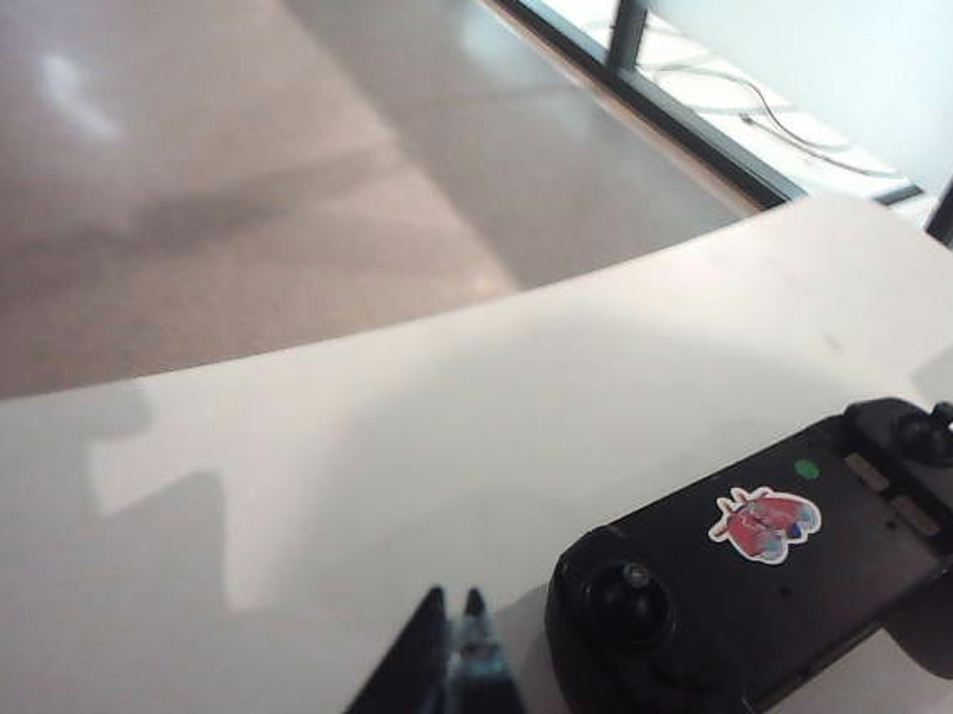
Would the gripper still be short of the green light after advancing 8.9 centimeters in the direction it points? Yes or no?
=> Yes.
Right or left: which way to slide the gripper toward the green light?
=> Right.
